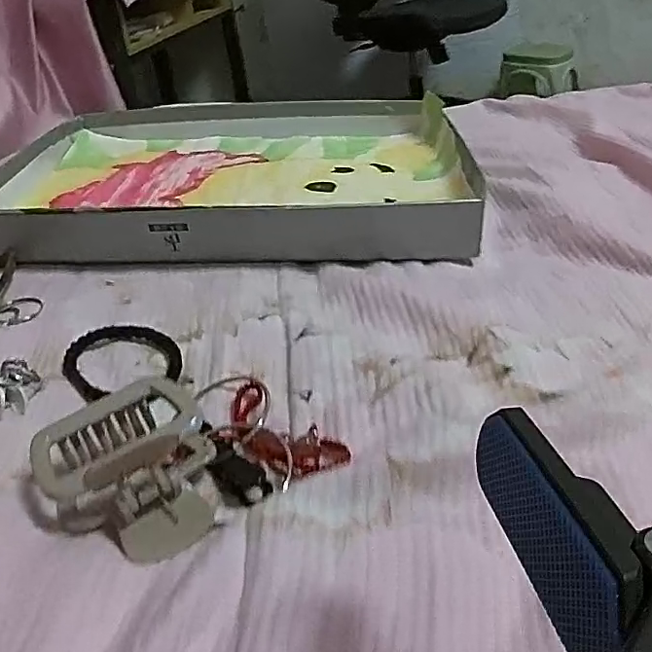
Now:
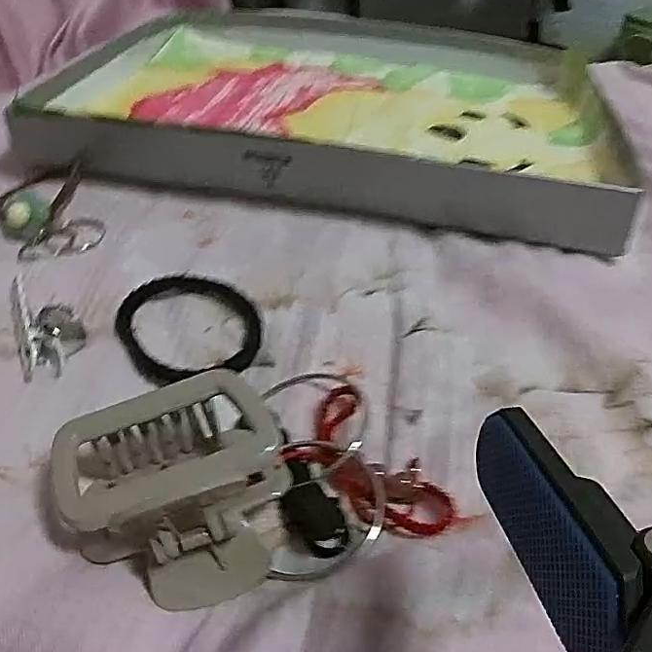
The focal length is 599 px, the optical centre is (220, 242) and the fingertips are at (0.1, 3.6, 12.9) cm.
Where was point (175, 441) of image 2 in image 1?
[123, 437]
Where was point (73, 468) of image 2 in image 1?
[48, 460]
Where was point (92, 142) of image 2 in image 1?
[21, 235]
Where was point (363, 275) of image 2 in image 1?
[257, 306]
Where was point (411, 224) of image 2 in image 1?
[293, 263]
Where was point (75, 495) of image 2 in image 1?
[53, 477]
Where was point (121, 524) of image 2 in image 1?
[91, 492]
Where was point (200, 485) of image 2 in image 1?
[148, 458]
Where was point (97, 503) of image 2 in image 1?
[71, 481]
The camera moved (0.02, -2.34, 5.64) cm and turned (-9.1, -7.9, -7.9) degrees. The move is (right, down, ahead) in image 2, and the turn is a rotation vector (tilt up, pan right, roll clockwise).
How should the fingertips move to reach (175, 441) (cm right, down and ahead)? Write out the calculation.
Same point in image 1: (123, 437)
Lens distortion: small
Without the rotation = (123, 437) rotated by (9.1, 7.9, 7.9) degrees = (190, 326)
Disparity in y = 326 − 441 = -115 px
Pixels from centre = 326 − 242 = 84 px
Depth = (focal length × move down − pixels from centre × move ahead) ÷ disparity = (599 × (-2.34) − 84 × 5.64) ÷ (-115) = (-1401.66 − 473.76) ÷ (-115) = -1875.42 ÷ (-115) = 16.3 cm
Right of the camera ≈ -1.3 cm
Down from the camera ≈ 5.7 cm
From the fingertips = (right, down, depth) − fingertips = (-1.3, 5.7, 16.3) − (0.1, 3.6, 12.9) = (-1.4, 2.1, 3.4) cm
Would the fingertips close on that exact spot? no
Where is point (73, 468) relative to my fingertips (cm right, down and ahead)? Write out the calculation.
Same point in image 1: (48, 460)
Lens distortion: significant, but it mostly cancels in the depth
Without the rotation = (48, 460) rotated by (9.1, 7.9, 7.9) degrees = (120, 334)
Disparity in y = 334 − 468 = -134 px
Pixels from centre = 334 − 242 = 92 px
Depth = (focal length × move down − pixels from centre × move ahead) ÷ disparity = (599 × (-2.34) − 92 × 5.64) ÷ (-134) = (-1401.66 − 518.88) ÷ (-134) = -1920.54 ÷ (-134) = 14.3 cm
Right of the camera ≈ -3.8 cm
Down from the camera ≈ 5.8 cm
From the fingertips = (right, down, depth) − fingertips = (-3.8, 5.8, 14.3) − (0.1, 3.6, 12.9) = (-3.9, 2.2, 1.4) cm
Would the fingertips close on that exact spot? no
